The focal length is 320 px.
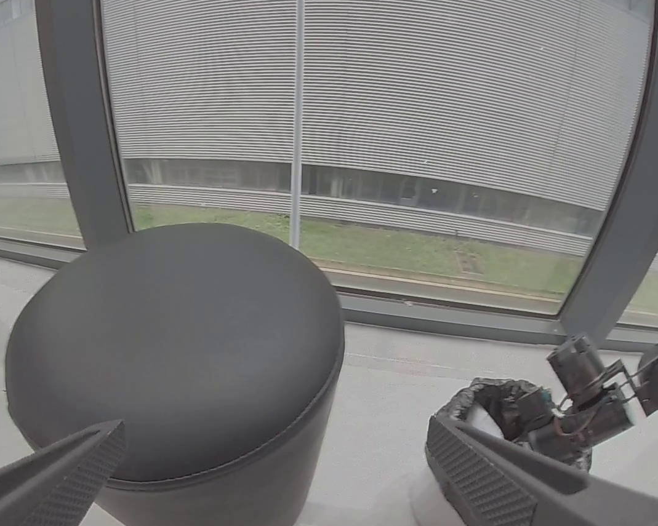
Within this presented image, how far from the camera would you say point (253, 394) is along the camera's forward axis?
183 millimetres

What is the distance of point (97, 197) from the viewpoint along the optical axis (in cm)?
71.1

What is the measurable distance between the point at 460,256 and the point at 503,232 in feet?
0.42

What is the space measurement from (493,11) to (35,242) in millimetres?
1649

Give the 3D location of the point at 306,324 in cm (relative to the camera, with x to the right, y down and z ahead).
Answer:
(-1.6, 4.6, 23.7)

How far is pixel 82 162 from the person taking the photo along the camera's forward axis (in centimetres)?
64.0

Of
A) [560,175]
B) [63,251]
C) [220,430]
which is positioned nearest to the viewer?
[220,430]

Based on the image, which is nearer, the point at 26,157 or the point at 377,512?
the point at 377,512

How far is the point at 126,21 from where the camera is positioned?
1.868ft

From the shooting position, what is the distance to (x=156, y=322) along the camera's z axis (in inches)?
8.50

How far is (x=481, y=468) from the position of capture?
0.232ft

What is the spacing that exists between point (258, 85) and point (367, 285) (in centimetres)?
59.8

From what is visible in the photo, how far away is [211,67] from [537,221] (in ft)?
2.95

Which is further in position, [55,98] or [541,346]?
[541,346]

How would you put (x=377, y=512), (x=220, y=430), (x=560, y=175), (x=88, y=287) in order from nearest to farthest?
1. (x=220, y=430)
2. (x=88, y=287)
3. (x=377, y=512)
4. (x=560, y=175)

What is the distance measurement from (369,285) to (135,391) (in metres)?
0.79

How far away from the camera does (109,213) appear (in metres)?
0.77

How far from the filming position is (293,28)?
596 mm

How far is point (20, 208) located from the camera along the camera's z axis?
873 mm

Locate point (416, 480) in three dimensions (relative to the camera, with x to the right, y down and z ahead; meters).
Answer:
(0.176, 0.403, 0.526)

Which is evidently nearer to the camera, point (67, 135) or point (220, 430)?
point (220, 430)

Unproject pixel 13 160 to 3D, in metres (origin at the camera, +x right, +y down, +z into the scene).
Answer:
(-1.116, -0.385, 0.769)

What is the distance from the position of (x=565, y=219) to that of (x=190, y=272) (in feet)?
3.00
